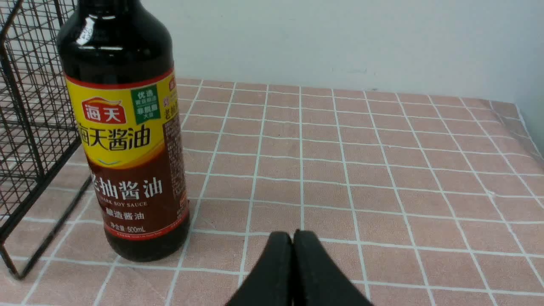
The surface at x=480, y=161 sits 0.455 meters from the camera.
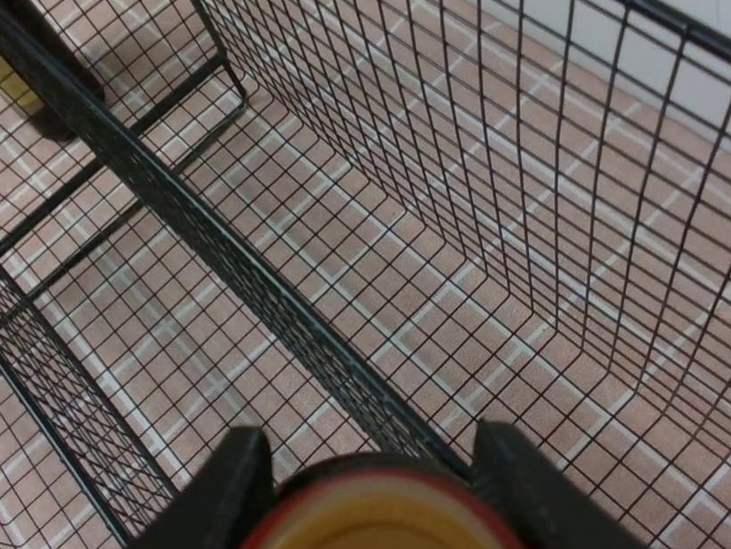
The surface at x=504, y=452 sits 0.102 meters from the camera.
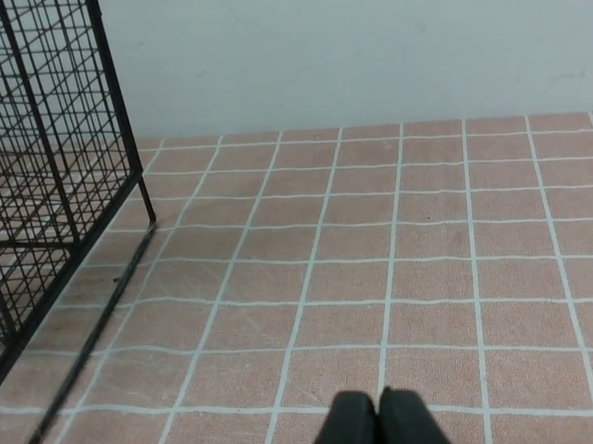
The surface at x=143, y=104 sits 0.614 meters from the camera.
